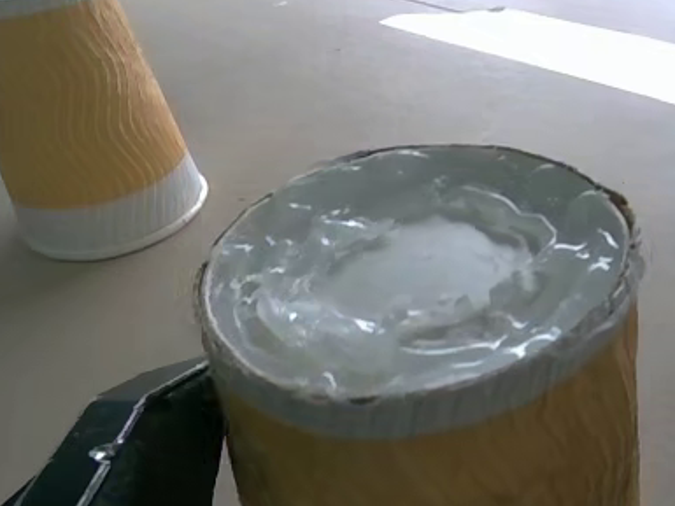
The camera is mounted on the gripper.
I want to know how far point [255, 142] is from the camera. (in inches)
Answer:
12.2
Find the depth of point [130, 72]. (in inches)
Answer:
9.4
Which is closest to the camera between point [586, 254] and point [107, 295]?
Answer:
point [586, 254]
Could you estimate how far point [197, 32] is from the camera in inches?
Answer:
18.0
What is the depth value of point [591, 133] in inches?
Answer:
10.4
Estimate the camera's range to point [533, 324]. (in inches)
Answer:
2.9
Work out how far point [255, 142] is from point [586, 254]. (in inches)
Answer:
9.6
